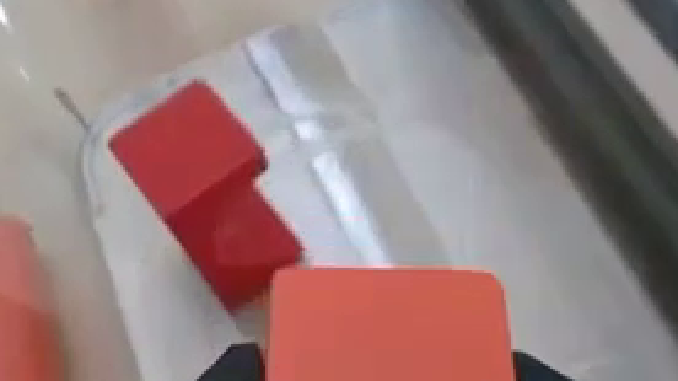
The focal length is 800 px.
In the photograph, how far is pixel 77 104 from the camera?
29.1 cm

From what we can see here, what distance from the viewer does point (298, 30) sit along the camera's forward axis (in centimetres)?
29.5

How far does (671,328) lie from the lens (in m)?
0.222

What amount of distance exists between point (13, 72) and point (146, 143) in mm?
133

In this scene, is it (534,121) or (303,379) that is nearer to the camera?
(303,379)

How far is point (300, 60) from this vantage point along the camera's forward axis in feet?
0.946

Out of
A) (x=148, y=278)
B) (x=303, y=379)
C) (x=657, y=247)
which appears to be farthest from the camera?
(x=148, y=278)

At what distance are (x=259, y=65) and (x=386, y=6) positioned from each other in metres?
0.051

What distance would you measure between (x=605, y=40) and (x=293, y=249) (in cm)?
11.3

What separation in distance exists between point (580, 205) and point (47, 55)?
0.663 ft

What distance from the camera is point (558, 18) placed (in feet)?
0.851

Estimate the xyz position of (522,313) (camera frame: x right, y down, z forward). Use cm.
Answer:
(5.3, 3.6, 23.1)

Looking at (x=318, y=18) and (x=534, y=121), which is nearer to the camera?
(x=534, y=121)

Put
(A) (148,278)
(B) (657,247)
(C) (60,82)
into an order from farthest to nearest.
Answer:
(C) (60,82) > (A) (148,278) > (B) (657,247)

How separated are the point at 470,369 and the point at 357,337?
1.4cm

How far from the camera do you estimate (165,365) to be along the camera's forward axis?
0.775 feet

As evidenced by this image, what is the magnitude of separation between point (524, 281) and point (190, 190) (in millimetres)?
104

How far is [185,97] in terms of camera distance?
0.203m

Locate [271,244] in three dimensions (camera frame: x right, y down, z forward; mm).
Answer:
(-20, 16, 229)

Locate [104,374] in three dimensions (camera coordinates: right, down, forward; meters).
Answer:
(-0.072, 0.056, 0.237)

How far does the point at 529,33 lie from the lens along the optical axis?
264 millimetres

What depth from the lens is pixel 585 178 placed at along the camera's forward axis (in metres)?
0.248

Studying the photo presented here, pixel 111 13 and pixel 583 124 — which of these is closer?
pixel 583 124
